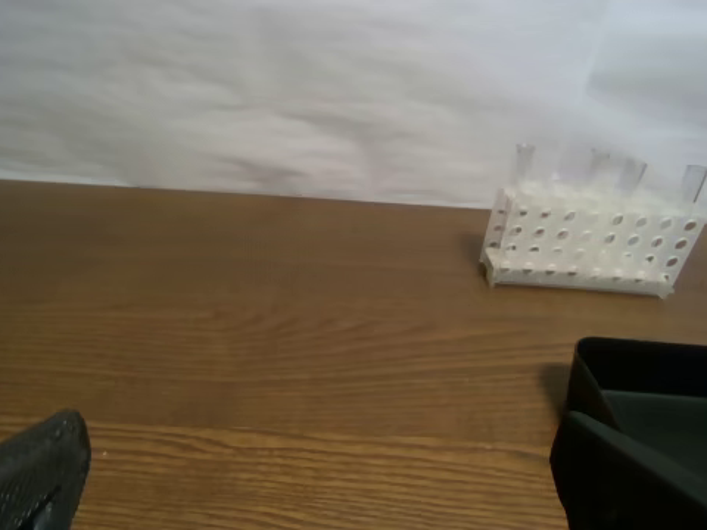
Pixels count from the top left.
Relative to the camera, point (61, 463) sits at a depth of 0.085 m.
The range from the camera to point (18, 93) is 0.547 m.
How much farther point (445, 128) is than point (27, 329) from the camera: 0.234 m.
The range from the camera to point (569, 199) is 0.461 m.
